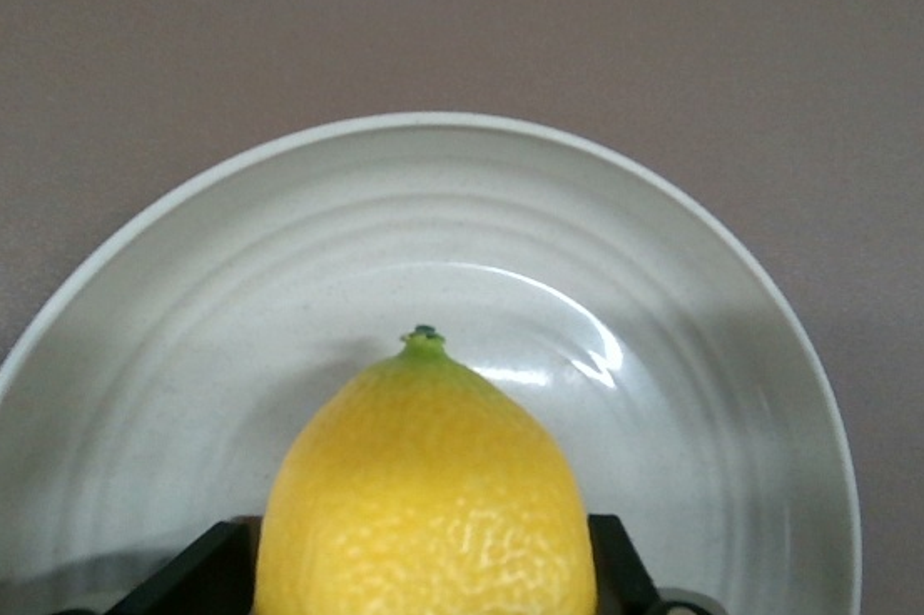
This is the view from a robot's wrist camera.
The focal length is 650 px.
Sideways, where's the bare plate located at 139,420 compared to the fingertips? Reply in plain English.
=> I'd say 5.5cm to the left.
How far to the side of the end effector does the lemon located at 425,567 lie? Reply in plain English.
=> For the lemon located at 425,567: 0.6cm to the right.
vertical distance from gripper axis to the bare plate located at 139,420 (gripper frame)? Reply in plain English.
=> Offset is 4.1cm up.
